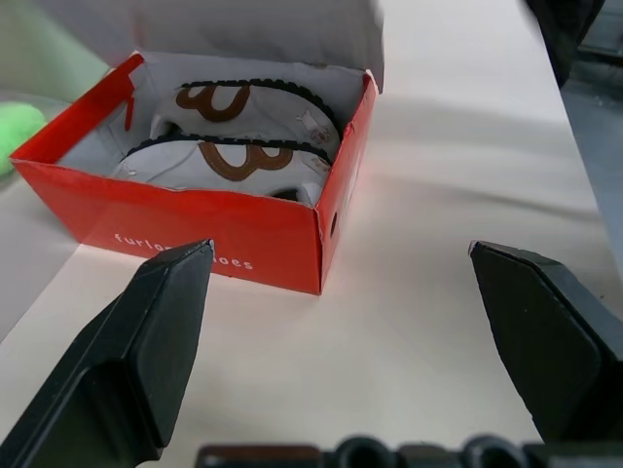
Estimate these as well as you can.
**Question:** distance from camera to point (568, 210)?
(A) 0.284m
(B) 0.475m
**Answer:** (A)

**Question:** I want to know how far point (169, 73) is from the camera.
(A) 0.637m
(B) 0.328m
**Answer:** (B)

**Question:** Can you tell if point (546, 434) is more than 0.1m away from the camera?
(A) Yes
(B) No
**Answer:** (B)

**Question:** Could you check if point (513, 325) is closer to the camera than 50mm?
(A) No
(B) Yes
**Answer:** (A)

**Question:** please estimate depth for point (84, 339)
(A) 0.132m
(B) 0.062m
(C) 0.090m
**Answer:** (B)

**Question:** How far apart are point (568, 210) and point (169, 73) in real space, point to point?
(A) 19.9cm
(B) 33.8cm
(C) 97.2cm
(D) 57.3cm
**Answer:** (B)

